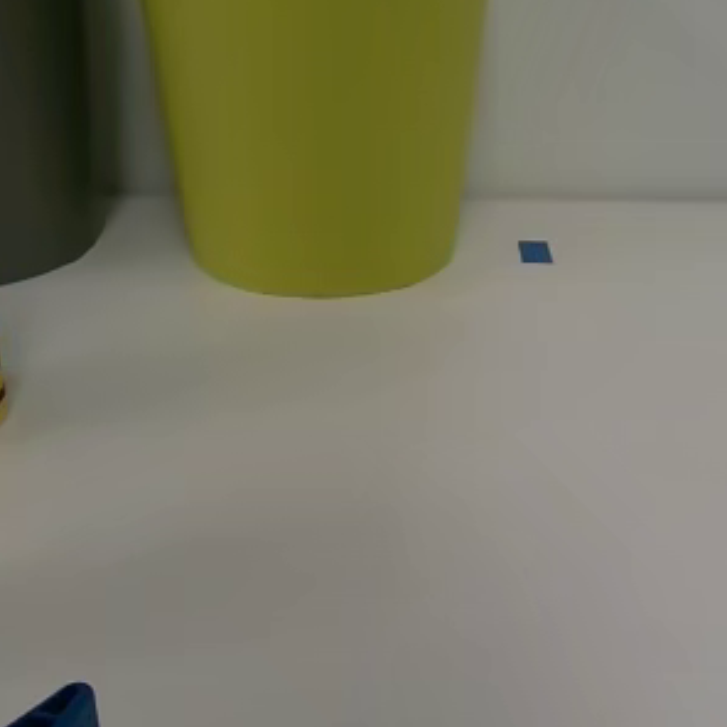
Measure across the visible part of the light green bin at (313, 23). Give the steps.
Physical size ≈ 16.8 cm
Opposite edges: (151, 40), (477, 59)
Apparent size = √((477 - 151)² + (59 - 40)²) = 327 px
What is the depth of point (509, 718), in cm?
27.8
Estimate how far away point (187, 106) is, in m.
0.489
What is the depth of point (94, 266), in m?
0.553
